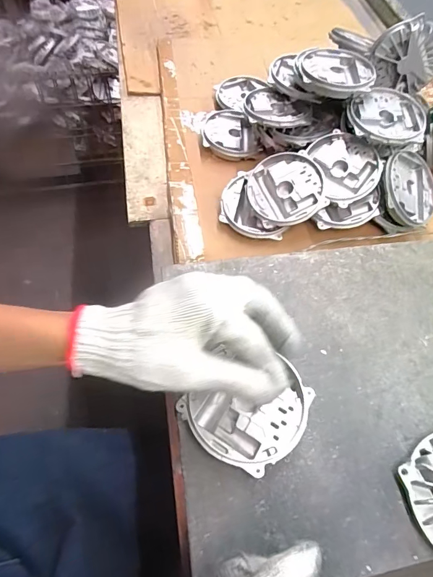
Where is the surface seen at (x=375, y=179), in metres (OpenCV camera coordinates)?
(0.223, -0.154, 0.544)

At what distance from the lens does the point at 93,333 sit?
0.931 feet

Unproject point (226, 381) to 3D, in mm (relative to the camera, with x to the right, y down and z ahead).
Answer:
(7, 68, 286)

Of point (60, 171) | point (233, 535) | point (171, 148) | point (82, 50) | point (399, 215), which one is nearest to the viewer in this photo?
point (233, 535)

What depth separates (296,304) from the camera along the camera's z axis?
0.437 m

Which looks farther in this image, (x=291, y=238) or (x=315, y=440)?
(x=291, y=238)

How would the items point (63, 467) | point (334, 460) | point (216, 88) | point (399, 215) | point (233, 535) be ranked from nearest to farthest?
point (233, 535), point (334, 460), point (63, 467), point (399, 215), point (216, 88)

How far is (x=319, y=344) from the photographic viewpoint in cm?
41.3

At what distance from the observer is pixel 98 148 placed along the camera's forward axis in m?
1.433

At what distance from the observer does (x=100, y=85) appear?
1268 millimetres

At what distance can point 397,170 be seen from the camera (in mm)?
547

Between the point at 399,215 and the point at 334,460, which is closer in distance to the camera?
the point at 334,460

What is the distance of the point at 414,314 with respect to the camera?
44.2cm

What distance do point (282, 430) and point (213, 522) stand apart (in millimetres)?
94

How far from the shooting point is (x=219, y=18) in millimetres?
905

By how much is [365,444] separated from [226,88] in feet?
2.144

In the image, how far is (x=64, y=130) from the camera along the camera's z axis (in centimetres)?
135.9

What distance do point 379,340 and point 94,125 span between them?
129.1 centimetres

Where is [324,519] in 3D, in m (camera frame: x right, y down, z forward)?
(0.090, 0.193, 0.332)

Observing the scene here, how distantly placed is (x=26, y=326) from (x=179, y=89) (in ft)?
2.002

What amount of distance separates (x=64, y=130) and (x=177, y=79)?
77.5cm

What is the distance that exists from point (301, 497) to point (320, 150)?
1.502 feet

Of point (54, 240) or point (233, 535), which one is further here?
point (54, 240)
